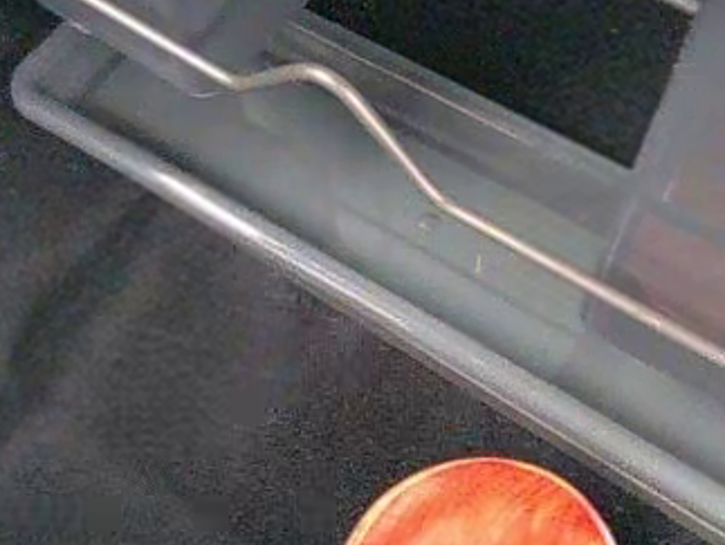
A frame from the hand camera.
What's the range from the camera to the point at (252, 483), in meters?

Around 0.211 meters

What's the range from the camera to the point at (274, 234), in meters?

Around 0.214 meters

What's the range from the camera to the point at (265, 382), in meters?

Around 0.219 meters

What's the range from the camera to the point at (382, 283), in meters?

Around 0.223 meters

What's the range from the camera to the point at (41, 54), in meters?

Around 0.240 meters

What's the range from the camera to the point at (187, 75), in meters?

Around 0.195 meters

